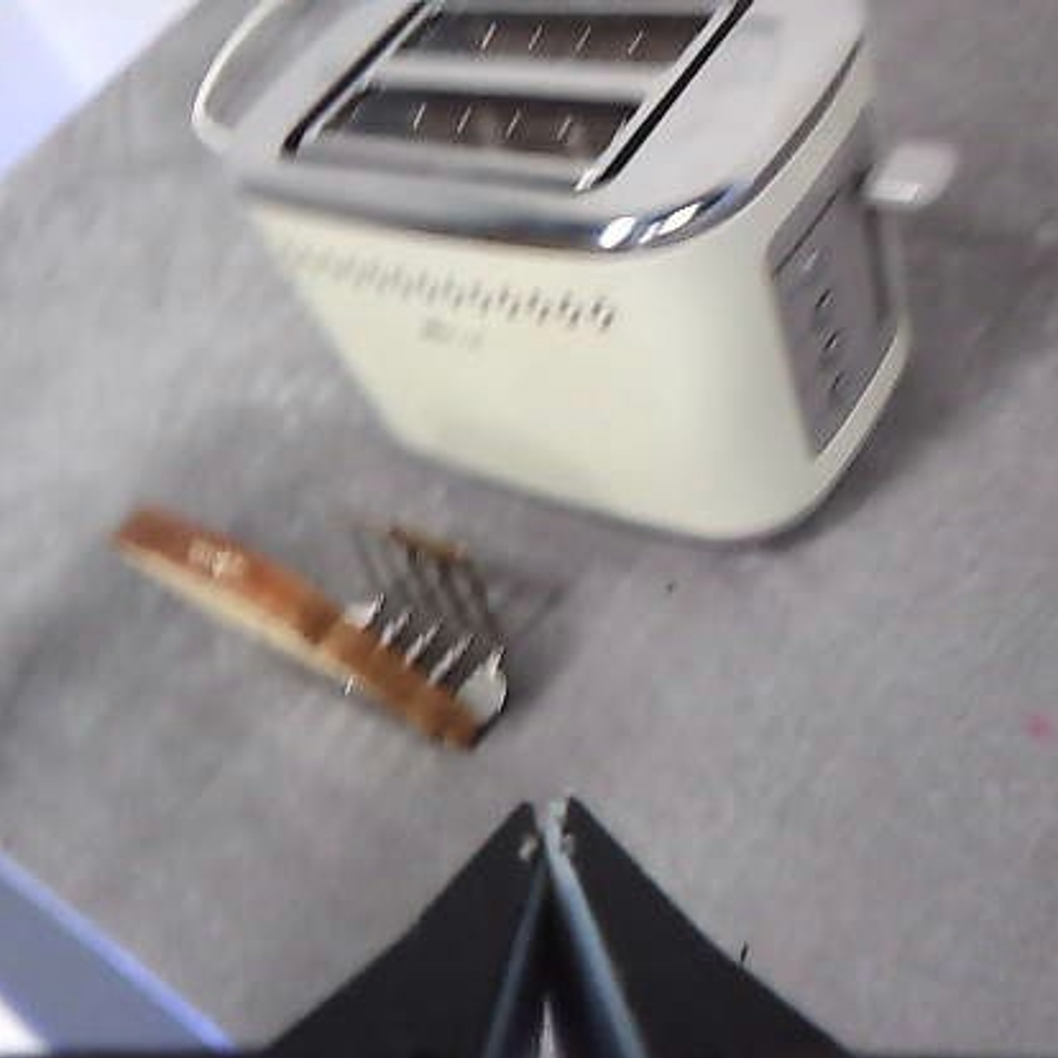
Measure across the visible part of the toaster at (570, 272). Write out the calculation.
True span ≈ 25.4 cm
Edge pixels: (282, 272), (900, 272)
Span in the image = 900 - 282 = 618 px
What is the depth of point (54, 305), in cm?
80.8
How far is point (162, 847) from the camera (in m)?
0.510
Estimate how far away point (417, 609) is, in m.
0.539
